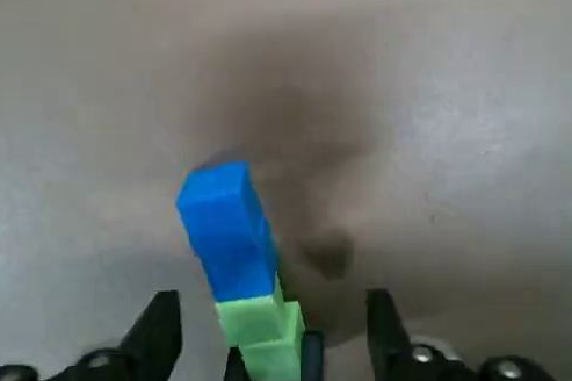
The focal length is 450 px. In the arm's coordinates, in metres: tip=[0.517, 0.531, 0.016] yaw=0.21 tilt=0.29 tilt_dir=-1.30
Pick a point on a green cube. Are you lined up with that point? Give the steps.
Green cube: pixel (265, 338)
Where the gripper would land: (277, 302)
Gap right in the picture ≈ -0.002 m
Gap up in the picture ≈ 0.006 m (measured in the arm's xy plane; from this camera angle, the point appears below the landing spot)
Picture right, in the arm's axes = (cos(yaw), sin(yaw)) = (cos(0.21), sin(0.21)) = (0.978, 0.208)
Picture up, in the arm's axes = (-sin(yaw), cos(yaw)) = (-0.208, 0.978)
Move = gap right × picture right + gap up × picture up = -0.002 × (0.978, 0.208) + 0.006 × (-0.208, 0.978) = (-0.003, 0.005) m
Goal = tip + move = (0.517, 0.531) + (-0.003, 0.005) = (0.514, 0.536) m
Distance to move = √((-0.003)² + 0.005²) = 0.006 m
Lined up (within 0.02 m)? 0.006 < 0.02, so yes
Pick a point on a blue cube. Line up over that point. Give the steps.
Blue cube: pixel (229, 231)
Where the gripper would land: (277, 302)
Gap right in the picture ≈ -0.010 m
Gap up in the picture ≈ 0.043 m
Picture right, in the arm's axes = (cos(yaw), sin(yaw)) = (cos(0.21), sin(0.21)) = (0.978, 0.208)
Picture up, in the arm's axes = (-sin(yaw), cos(yaw)) = (-0.208, 0.978)
Move = gap right × picture right + gap up × picture up = -0.010 × (0.978, 0.208) + 0.043 × (-0.208, 0.978) = (-0.019, 0.040) m
Goal = tip + move = (0.517, 0.531) + (-0.019, 0.040) = (0.498, 0.571) m
Distance to move = √((-0.019)² + 0.040²) = 0.044 m
Lined up to begin with (within 0.02 m)? 0.044 ≥ 0.02, so no
